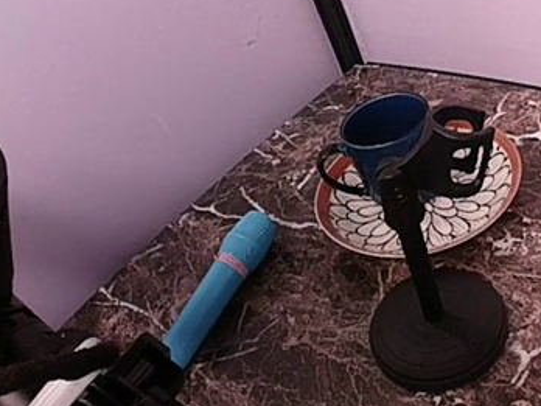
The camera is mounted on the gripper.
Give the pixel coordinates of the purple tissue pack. I can't spot any purple tissue pack.
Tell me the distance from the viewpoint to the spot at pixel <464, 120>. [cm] 30.0 cm.
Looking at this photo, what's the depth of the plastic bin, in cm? There isn't a plastic bin in this view.
